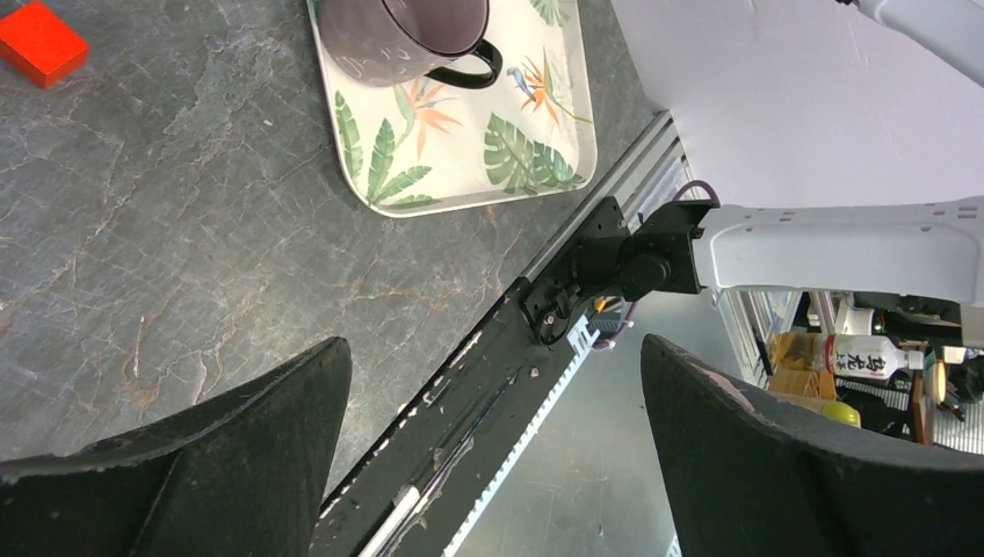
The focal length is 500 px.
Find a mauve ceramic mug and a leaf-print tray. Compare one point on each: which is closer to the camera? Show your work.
Mauve ceramic mug: pixel (395, 40), depth ~ 29.9 cm
Leaf-print tray: pixel (446, 147), depth ~ 42.1 cm
Depths: 29.9 < 42.1
Closer: mauve ceramic mug
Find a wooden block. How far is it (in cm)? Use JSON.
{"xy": [42, 46], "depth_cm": 23.2}
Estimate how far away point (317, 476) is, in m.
0.12
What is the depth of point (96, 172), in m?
0.26
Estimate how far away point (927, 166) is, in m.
0.57
